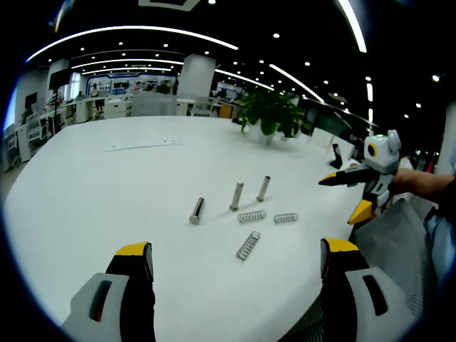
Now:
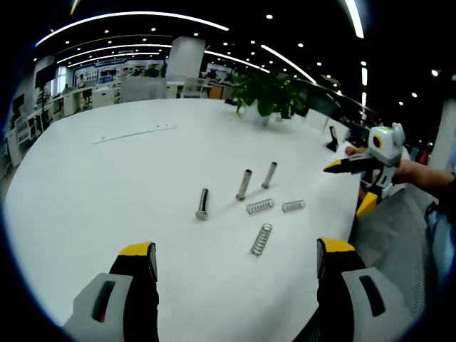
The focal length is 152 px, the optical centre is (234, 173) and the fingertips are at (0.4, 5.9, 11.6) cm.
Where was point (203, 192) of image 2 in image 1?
[199, 200]
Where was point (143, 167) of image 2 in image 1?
[147, 176]
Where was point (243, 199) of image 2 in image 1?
[236, 209]
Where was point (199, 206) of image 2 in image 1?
[194, 212]
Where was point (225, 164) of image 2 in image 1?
[223, 178]
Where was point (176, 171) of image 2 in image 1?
[177, 182]
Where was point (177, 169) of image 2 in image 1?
[178, 180]
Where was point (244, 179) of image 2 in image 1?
[236, 190]
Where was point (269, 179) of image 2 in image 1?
[263, 193]
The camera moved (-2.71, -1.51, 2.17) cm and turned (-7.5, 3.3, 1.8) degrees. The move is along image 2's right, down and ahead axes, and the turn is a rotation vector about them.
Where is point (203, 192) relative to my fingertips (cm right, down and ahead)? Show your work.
Same point in image 1: (199, 200)
Lens distortion: too large to triangulate
Depth ≈ 24.6 cm
Right of the camera = (x - centre x) · depth / focal length = (203 - 234) · 24.6 / 152 = -5.0 cm
Down from the camera = (y - centre y) · depth / focal length = (192 - 173) · 24.6 / 152 = 3.1 cm
Offset = (right, down, depth) - fingertips = (-5.0, 3.1, 24.6) - (0.4, 5.9, 11.6) = (-5.4, -2.8, 13.0) cm
Between the fingers? no
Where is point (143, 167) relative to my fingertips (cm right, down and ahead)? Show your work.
Same point in image 1: (147, 176)
Lens distortion: too large to triangulate
Depth ≈ 27.8 cm
Right of the camera ≈ -19.1 cm
Down from the camera ≈ -1.3 cm
Offset = (right, down, depth) - fingertips = (-19.1, -1.3, 27.8) - (0.4, 5.9, 11.6) = (-19.5, -7.2, 16.2) cm
Between the fingers? no
